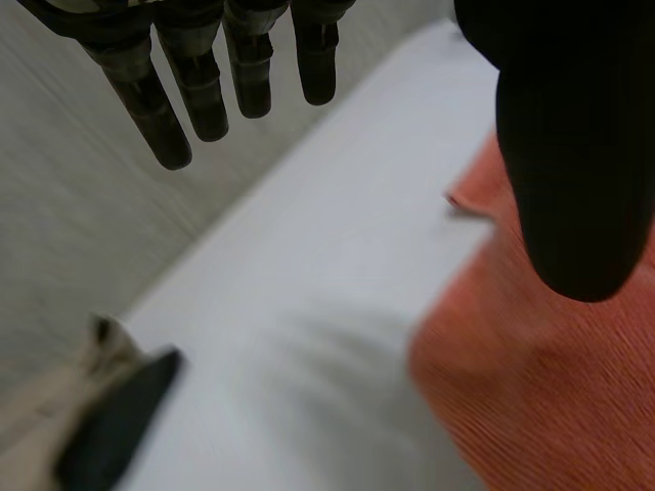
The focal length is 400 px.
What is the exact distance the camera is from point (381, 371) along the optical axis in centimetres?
25.0

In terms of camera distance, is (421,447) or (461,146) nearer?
(421,447)

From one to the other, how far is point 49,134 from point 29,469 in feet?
1.341

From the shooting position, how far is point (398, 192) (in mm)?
396

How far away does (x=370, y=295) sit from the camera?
0.308m

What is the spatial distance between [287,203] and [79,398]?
32.0 cm

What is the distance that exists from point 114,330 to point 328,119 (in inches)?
21.17

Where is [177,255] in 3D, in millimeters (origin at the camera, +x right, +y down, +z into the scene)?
(-236, 10, 626)

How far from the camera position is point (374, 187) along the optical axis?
433 millimetres

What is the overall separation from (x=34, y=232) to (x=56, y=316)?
11.5 centimetres

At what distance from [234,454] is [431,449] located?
0.136 meters

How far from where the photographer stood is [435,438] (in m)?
0.204

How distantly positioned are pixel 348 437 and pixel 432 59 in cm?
62.1

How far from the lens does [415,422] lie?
0.216 m

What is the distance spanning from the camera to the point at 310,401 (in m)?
0.264

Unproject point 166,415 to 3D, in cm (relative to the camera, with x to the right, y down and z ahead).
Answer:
(-13.6, 14.0, 33.6)

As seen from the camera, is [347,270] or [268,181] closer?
[347,270]

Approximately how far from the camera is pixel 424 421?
21.4cm

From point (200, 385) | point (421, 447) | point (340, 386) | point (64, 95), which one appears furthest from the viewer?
point (64, 95)

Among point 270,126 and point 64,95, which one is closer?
point 64,95

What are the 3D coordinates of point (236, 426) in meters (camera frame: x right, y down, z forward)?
(-0.065, 0.126, 0.284)

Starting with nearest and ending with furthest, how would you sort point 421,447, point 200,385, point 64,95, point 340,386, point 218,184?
point 421,447 < point 340,386 < point 200,385 < point 64,95 < point 218,184

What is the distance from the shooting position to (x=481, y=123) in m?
0.408
